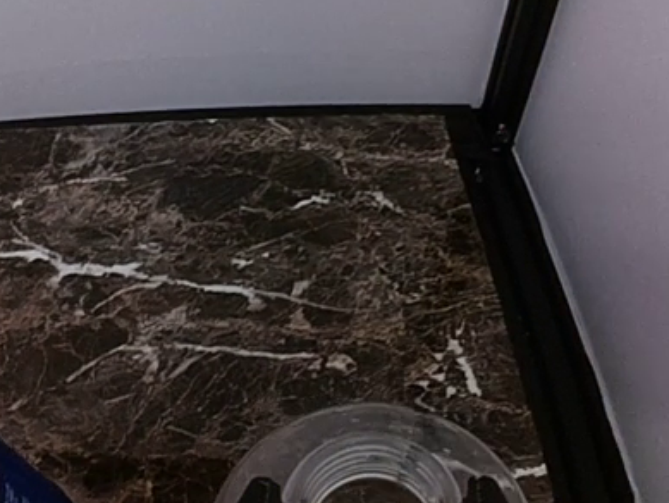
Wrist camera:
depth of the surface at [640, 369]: 0.322 metres
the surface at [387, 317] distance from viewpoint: 0.352 metres
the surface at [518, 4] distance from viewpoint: 0.418 metres
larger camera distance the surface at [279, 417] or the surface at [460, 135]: the surface at [460, 135]
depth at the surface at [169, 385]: 0.317 metres
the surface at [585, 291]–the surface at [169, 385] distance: 0.282 metres
